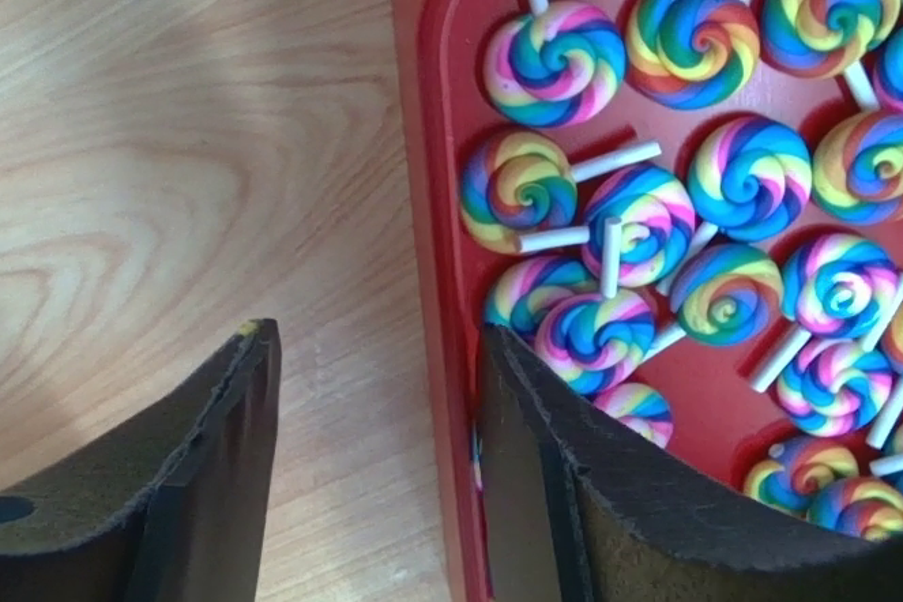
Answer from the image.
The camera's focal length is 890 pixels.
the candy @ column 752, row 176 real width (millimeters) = 26
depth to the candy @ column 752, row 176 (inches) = 7.1
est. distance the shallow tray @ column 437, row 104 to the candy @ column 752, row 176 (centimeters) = 6.8
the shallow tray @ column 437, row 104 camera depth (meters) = 0.166
